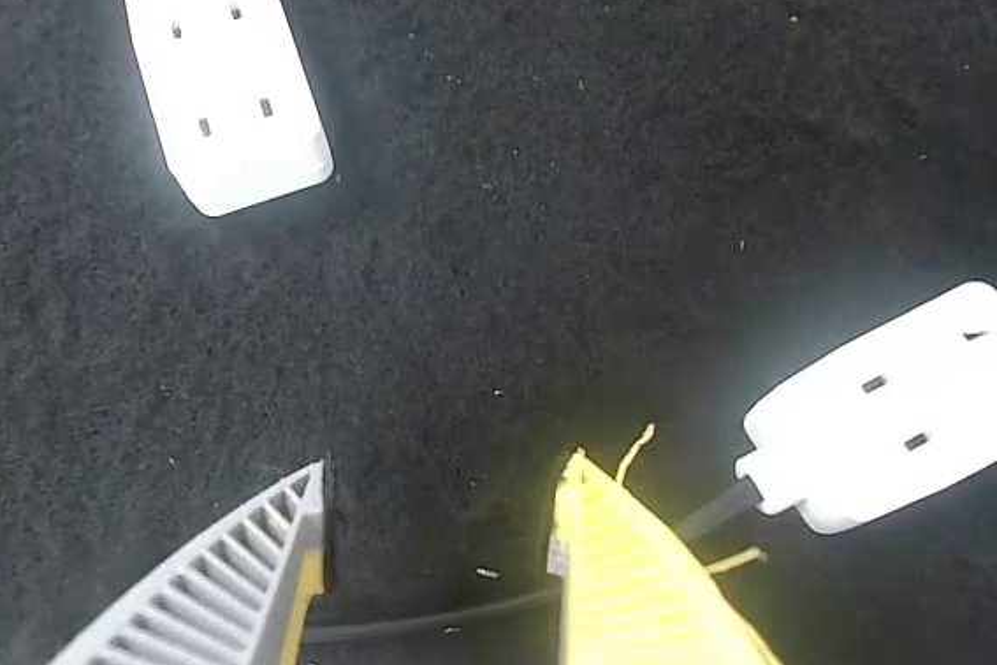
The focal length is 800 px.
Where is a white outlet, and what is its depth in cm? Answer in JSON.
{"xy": [224, 78], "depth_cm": 14.9}
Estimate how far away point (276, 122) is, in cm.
14.8
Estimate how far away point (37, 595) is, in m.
0.152
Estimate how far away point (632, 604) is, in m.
0.100
